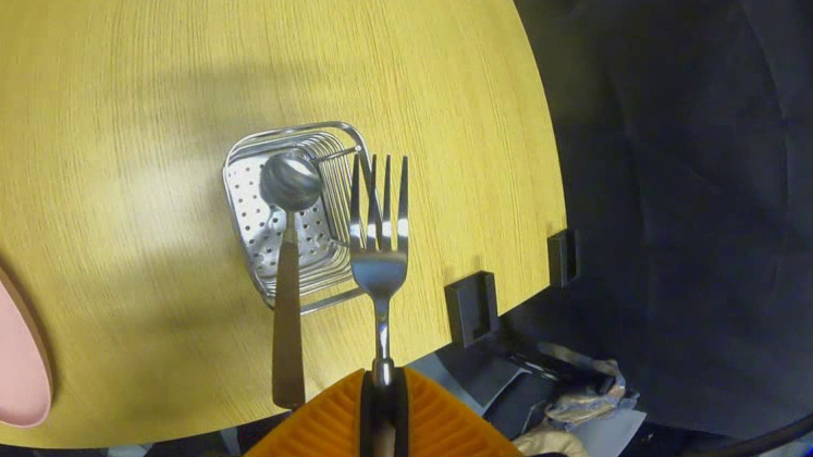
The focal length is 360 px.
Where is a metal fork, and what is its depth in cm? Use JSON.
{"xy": [385, 282], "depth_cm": 14.5}
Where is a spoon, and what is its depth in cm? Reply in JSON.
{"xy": [288, 181], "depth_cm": 25.3}
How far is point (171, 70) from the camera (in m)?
0.214
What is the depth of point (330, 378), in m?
0.306
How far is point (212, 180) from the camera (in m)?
0.244
